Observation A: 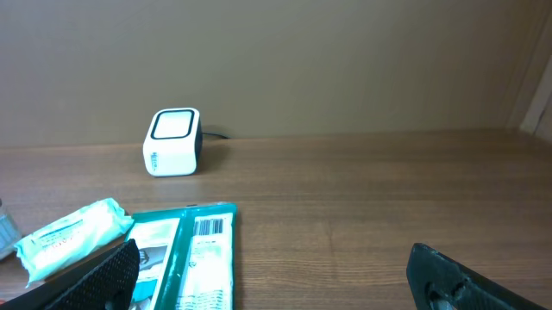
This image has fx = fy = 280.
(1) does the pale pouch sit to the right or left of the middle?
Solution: left
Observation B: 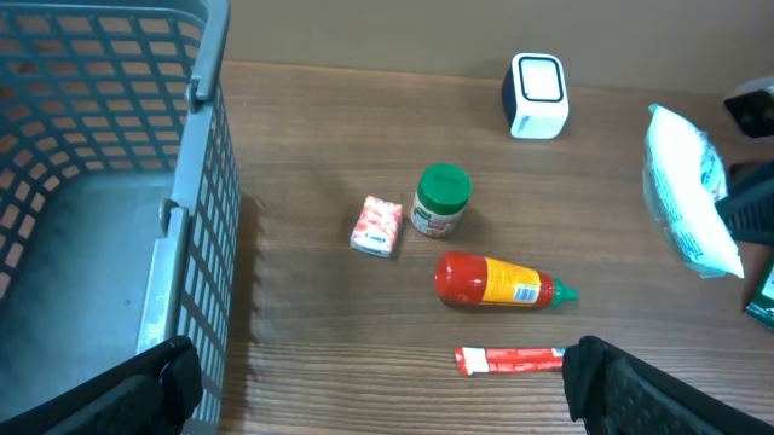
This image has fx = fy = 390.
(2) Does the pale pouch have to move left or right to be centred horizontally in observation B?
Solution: left
